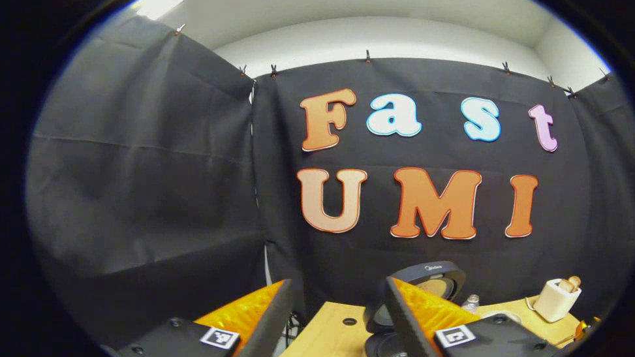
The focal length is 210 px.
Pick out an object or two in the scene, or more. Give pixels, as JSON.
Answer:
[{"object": "toaster", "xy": [556, 298]}]

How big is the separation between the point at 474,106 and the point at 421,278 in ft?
2.901

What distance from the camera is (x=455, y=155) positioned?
714 mm

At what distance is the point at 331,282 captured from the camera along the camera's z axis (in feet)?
2.927

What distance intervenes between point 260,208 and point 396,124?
792mm

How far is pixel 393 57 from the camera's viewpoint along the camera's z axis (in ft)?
2.890

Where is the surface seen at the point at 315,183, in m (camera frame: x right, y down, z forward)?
(-0.009, 0.027, 0.954)

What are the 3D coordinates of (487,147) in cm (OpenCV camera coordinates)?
(71.2, -16.9, 65.8)

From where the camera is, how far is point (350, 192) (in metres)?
0.876

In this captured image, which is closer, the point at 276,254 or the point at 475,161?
the point at 475,161

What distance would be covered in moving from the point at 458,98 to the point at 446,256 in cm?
79.7

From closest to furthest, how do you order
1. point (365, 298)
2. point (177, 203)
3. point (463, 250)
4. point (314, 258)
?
point (177, 203) → point (463, 250) → point (365, 298) → point (314, 258)

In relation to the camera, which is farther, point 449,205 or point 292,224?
point 292,224

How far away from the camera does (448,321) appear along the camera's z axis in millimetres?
64

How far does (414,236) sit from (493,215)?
1.201 ft

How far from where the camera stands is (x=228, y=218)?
0.795m

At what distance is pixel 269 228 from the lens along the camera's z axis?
3.346 ft

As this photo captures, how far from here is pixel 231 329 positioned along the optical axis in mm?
73
